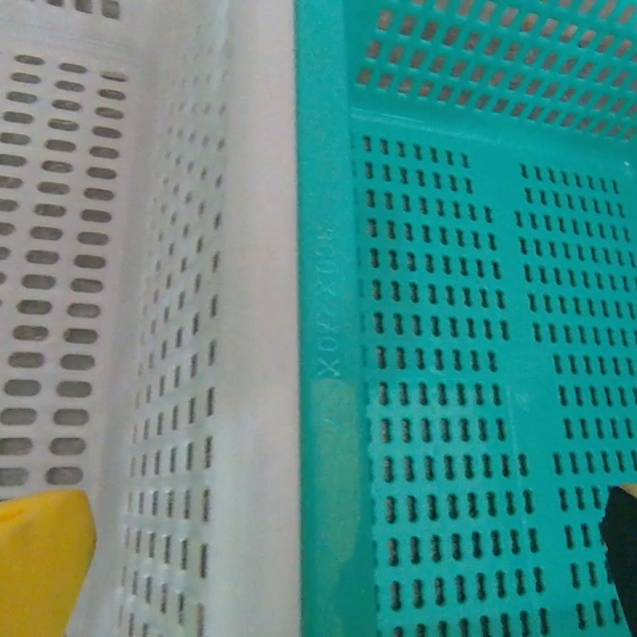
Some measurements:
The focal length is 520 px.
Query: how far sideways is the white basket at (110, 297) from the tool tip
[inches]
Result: 3.5 inches to the left, approximately.
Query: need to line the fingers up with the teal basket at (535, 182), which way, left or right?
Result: Right, no doubt.
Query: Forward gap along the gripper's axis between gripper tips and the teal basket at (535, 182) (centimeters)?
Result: Something like 21.3 centimeters.
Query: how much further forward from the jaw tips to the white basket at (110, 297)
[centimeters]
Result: About 10.7 centimeters along the axis.
